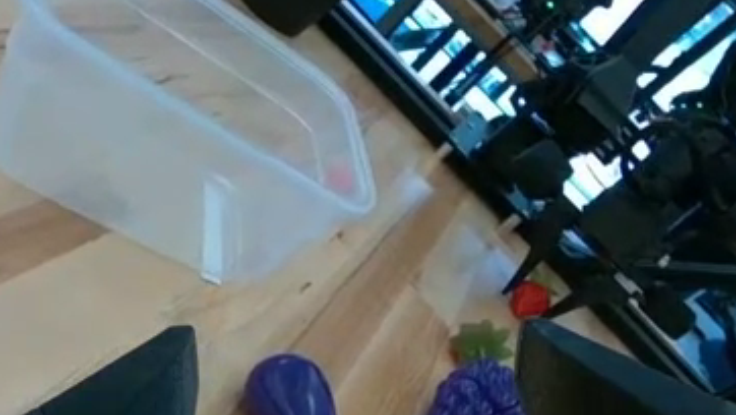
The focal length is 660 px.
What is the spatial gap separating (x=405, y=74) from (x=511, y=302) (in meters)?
0.336

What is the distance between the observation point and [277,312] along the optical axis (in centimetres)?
34.7

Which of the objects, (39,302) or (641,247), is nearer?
(39,302)

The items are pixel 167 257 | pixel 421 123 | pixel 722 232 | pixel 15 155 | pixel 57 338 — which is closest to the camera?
pixel 57 338

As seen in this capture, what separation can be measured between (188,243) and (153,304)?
34 millimetres

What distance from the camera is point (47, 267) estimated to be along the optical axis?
254 millimetres

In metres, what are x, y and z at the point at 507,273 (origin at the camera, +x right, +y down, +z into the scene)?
(0.131, 0.064, 0.650)

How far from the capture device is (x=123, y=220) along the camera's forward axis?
28.9cm

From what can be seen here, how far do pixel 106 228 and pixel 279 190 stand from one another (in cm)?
8.7

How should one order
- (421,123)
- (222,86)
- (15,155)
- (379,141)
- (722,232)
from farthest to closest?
1. (421,123)
2. (379,141)
3. (722,232)
4. (222,86)
5. (15,155)

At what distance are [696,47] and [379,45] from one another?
336 millimetres

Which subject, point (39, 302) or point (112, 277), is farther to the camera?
point (112, 277)

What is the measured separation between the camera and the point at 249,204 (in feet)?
0.920

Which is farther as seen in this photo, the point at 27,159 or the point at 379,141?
the point at 379,141

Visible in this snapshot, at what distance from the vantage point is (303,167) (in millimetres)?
372

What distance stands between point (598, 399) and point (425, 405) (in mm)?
321

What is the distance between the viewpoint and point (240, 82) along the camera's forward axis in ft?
1.212

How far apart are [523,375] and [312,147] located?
0.279m

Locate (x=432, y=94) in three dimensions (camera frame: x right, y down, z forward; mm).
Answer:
(76, -139, 836)

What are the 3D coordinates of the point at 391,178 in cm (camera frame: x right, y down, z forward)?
(1.9, -2.6, 60.1)

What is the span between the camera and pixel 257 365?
284 millimetres

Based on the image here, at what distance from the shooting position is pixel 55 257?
26.1 cm

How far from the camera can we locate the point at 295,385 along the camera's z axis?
0.908 ft
